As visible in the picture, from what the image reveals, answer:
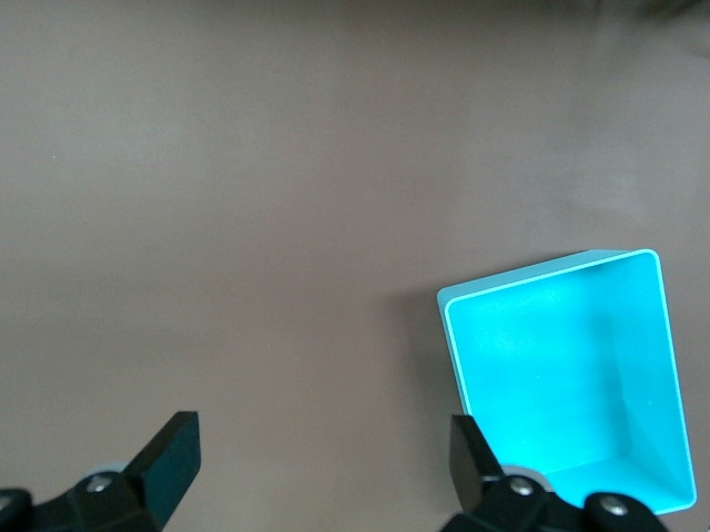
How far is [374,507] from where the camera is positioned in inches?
24.19

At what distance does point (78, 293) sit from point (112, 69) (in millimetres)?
290

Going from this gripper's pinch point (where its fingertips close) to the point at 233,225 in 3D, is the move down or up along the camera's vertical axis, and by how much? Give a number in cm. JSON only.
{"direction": "up", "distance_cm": 11.5}

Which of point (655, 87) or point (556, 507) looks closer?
point (556, 507)

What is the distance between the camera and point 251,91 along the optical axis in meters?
0.532

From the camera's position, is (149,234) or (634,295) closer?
(634,295)

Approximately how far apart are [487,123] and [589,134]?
5.25 inches

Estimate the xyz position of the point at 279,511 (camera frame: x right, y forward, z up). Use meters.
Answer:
(-0.114, 0.613, -0.350)

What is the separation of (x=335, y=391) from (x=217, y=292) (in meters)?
0.208

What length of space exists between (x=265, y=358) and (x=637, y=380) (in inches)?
19.27

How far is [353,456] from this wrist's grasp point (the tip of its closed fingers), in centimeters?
48.4

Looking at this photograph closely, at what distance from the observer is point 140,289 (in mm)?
565

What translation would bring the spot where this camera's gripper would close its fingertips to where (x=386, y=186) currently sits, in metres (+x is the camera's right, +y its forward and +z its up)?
(0.047, 0.387, 0.164)

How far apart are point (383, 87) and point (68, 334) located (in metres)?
0.527

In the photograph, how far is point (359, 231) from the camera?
0.558 meters

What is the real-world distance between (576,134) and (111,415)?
72.6cm

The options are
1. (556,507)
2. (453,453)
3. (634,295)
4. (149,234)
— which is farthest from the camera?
(149,234)

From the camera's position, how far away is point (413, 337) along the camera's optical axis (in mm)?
579

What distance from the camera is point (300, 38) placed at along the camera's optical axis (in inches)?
20.64

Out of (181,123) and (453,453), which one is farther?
(181,123)

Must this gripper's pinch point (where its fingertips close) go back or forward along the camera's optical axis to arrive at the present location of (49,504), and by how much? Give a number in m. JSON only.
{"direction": "back", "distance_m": 0.057}

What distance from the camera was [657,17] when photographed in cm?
52.7

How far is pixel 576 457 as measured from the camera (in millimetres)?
604

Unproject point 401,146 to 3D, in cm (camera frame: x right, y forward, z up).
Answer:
(5.5, 54.4, 15.4)

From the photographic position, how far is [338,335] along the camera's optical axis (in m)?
0.577

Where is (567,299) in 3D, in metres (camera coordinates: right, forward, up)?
(0.281, 0.573, -0.042)

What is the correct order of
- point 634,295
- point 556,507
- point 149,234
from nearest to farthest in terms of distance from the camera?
point 556,507, point 634,295, point 149,234
